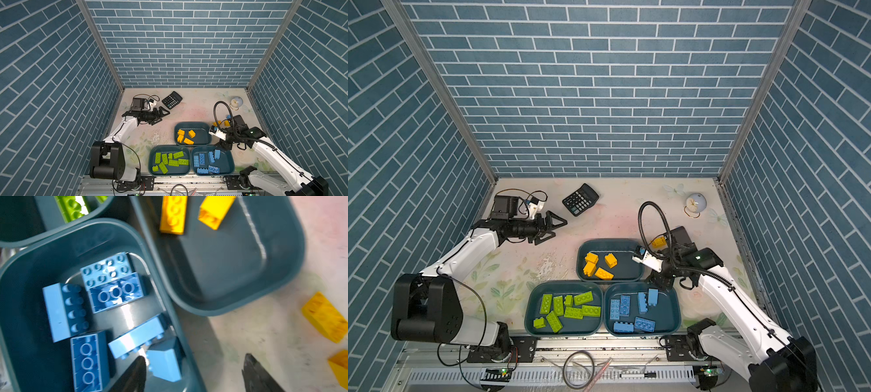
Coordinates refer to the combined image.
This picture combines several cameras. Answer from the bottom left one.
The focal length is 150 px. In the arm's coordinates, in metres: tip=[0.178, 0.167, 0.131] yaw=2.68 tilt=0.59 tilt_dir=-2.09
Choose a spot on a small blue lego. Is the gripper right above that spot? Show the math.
Small blue lego: pixel (164, 363)
Spot straight below the gripper: (187, 339)
Gap right in the picture ≈ -0.026 m
Gap up in the picture ≈ -0.029 m
Picture right, in the arm's axes = (cos(yaw), sin(yaw)) = (cos(2.68), sin(2.68)) = (-0.895, 0.445)
Picture up, in the arm's axes = (-sin(yaw), cos(yaw)) = (-0.445, -0.895)
Move = gap right × picture right + gap up × picture up = -0.026 × (-0.895, 0.445) + (-0.029) × (-0.445, -0.895) = (0.036, 0.014) m
Goal = tip + move = (0.178, 0.167) + (0.036, 0.014) = (0.214, 0.181) m
Distance to move = √(0.036² + 0.014²) = 0.039 m
Lined up (within 0.02 m)? 0.039 ≥ 0.02, so no
